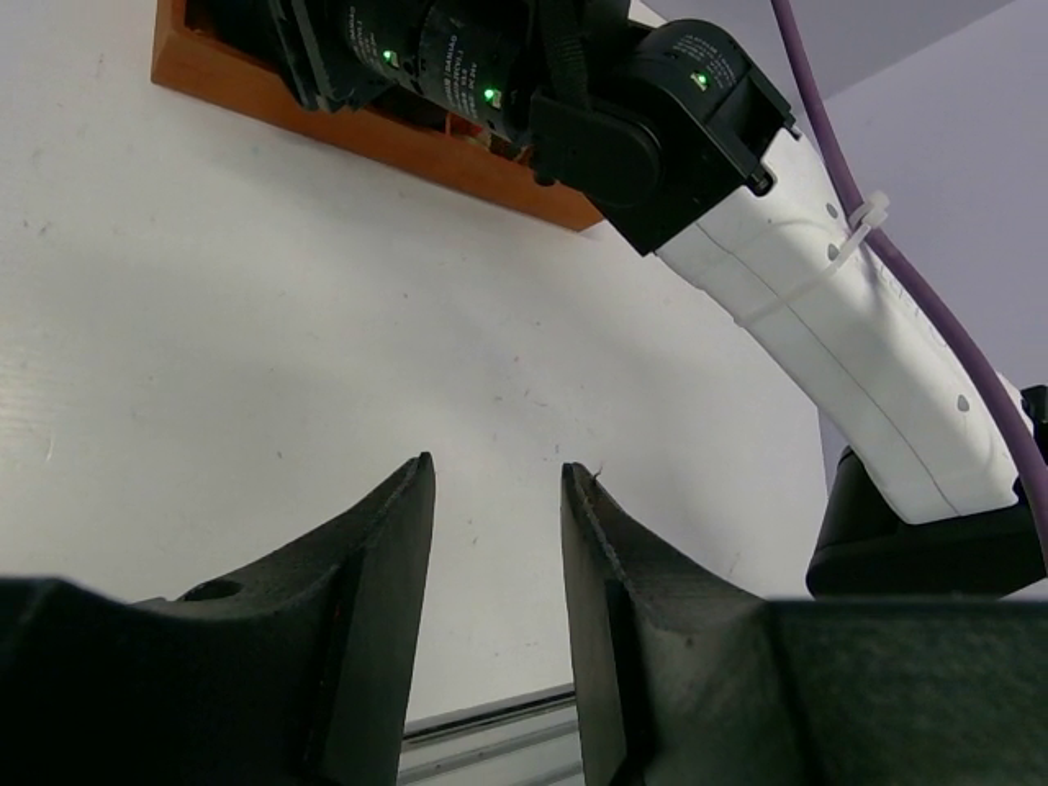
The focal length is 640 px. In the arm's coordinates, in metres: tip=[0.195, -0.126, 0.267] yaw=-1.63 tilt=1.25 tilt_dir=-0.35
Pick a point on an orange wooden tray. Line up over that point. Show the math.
Orange wooden tray: pixel (194, 64)
Spot straight below the gripper: (190, 520)
Error right in the picture: about -0.042 m
Error up in the picture: about 0.245 m
Picture right, in the arm's axes = (cos(yaw), sin(yaw)) = (cos(-1.63), sin(-1.63)) = (-0.059, -0.998)
Picture up, in the arm's axes = (-sin(yaw), cos(yaw)) = (0.998, -0.059)
Move = error right * picture right + error up * picture up = -0.042 * (-0.059, -0.998) + 0.245 * (0.998, -0.059) = (0.247, 0.027) m
Target = tip + move = (0.195, -0.126) + (0.247, 0.027) = (0.442, -0.099) m
Length of the move = sqrt(0.247^2 + 0.027^2) = 0.248 m
Lined up before moving (within 0.02 m)? 0.248 >= 0.02, so no
